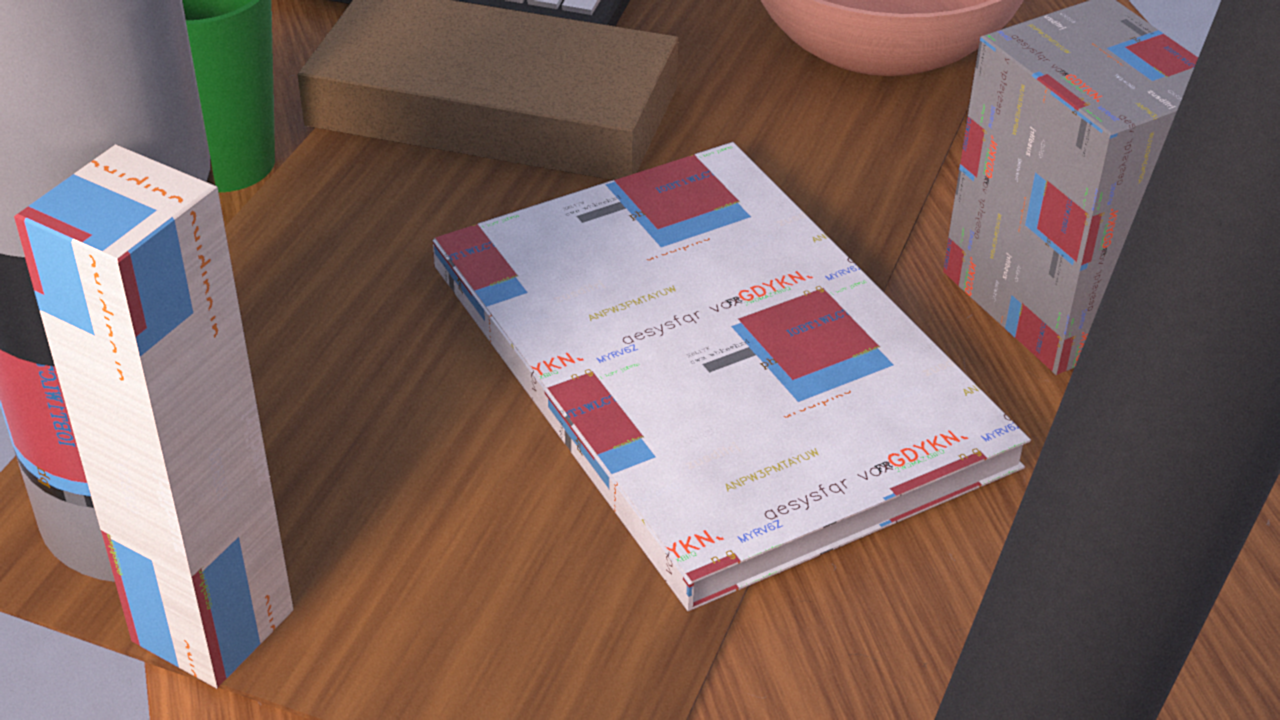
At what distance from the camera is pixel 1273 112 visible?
303 mm

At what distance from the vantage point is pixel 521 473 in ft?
2.365

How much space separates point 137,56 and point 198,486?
13.8 centimetres

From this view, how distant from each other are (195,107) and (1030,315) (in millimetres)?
365

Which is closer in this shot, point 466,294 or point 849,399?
point 849,399

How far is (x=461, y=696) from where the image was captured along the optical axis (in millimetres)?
640

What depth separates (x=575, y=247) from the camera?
80.1 cm

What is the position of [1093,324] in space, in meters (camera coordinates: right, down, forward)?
(0.089, -0.007, 0.357)

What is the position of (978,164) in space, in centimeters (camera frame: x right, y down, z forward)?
(14.3, -8.2, 76.8)

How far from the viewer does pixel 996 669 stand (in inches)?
15.25

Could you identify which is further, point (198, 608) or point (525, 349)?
point (525, 349)

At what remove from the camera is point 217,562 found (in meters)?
0.611

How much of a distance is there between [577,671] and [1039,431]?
22.5 cm

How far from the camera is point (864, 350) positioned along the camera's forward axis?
75.3 centimetres

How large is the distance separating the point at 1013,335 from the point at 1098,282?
5.5 centimetres

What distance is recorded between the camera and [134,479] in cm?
58.1

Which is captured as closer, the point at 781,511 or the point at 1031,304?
the point at 781,511
